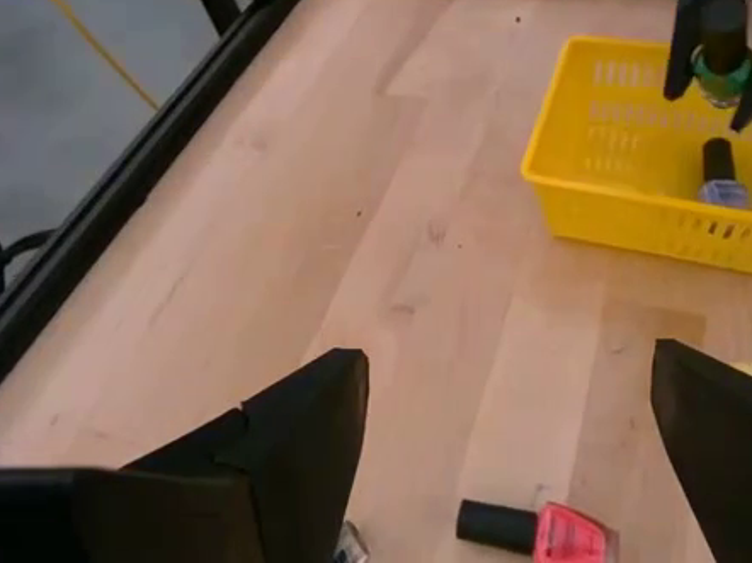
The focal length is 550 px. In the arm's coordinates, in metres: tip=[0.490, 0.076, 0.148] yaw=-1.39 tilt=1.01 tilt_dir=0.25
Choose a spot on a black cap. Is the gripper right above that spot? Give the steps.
Black cap: pixel (495, 526)
Going straight down, the gripper lands at: (519, 517)
Error right in the picture ~ -0.010 m
Error up in the picture ~ -0.002 m
Picture right, in the arm's axes = (cos(yaw), sin(yaw)) = (cos(-1.39), sin(-1.39)) = (0.180, -0.984)
Picture up, in the arm's axes = (-sin(yaw), cos(yaw)) = (0.984, 0.180)
Move = error right * picture right + error up * picture up = -0.010 * (0.180, -0.984) + (-0.002) * (0.984, 0.180) = (-0.004, 0.009) m
Goal = tip + move = (0.490, 0.076) + (-0.004, 0.009) = (0.486, 0.085) m
Distance to move = sqrt((-0.004)**2 + 0.009**2) = 0.010 m
Lined up (within 0.02 m)? 0.010 < 0.02, so yes
